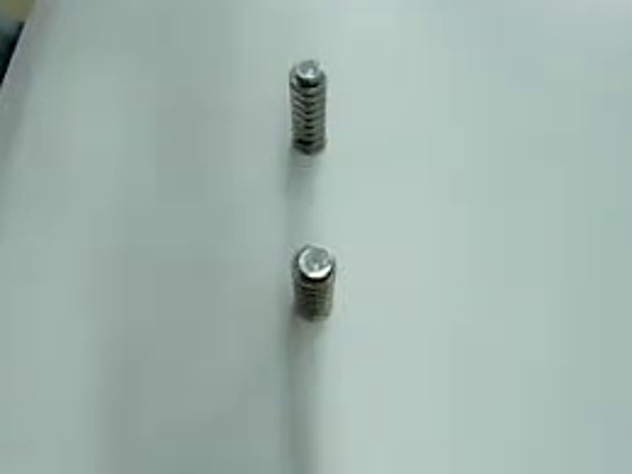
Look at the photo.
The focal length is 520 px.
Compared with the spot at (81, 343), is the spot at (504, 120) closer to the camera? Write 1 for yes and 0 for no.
0
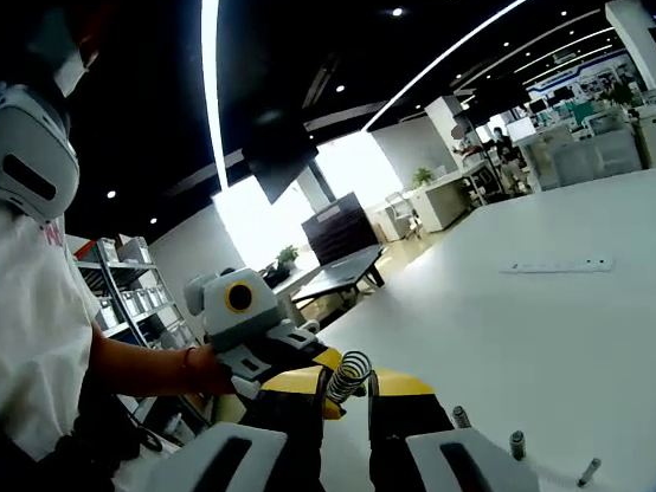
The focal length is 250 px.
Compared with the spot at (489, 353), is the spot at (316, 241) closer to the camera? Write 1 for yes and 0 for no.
0
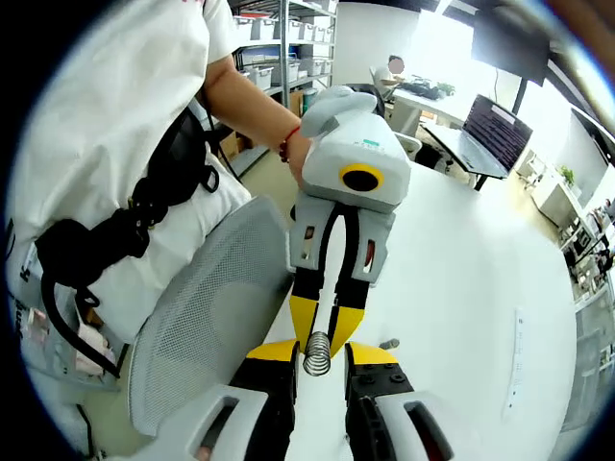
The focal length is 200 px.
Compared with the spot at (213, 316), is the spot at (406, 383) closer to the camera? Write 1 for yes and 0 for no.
1
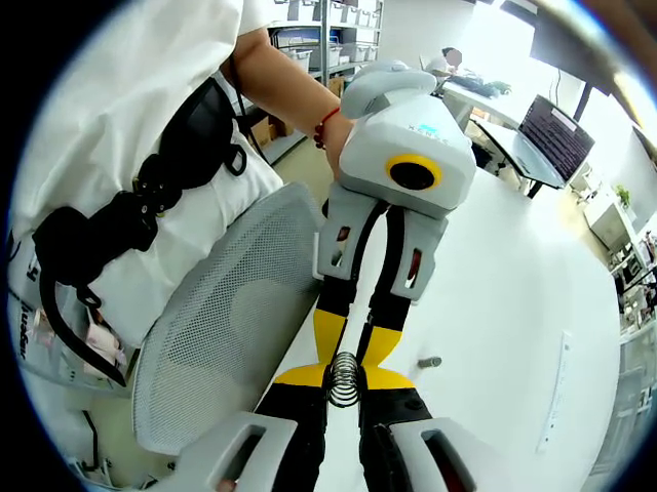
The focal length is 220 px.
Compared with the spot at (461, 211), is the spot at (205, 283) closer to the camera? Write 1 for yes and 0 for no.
1
